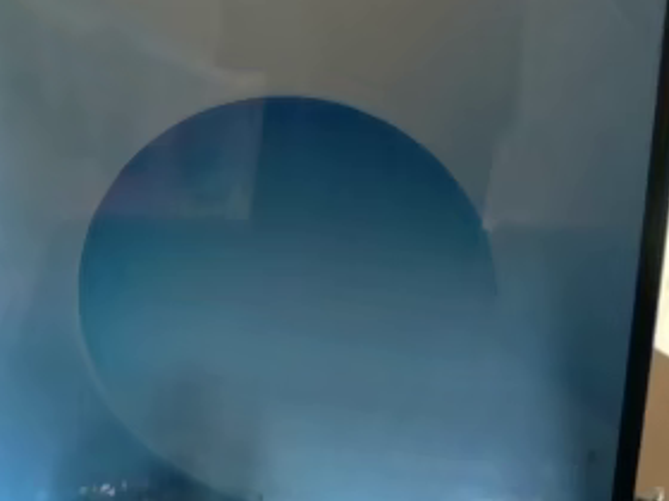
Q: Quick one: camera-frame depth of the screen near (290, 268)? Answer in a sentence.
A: Along the camera's viewing axis, the screen near (290, 268) is 8.0 centimetres out.
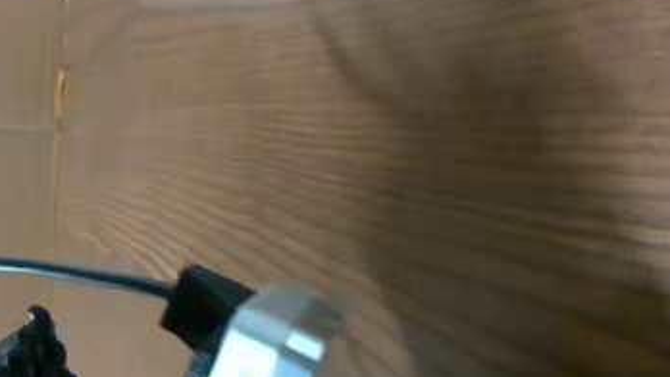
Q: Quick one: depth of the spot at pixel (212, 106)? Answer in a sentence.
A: Along the camera's viewing axis, the spot at pixel (212, 106) is 44.5 centimetres out.
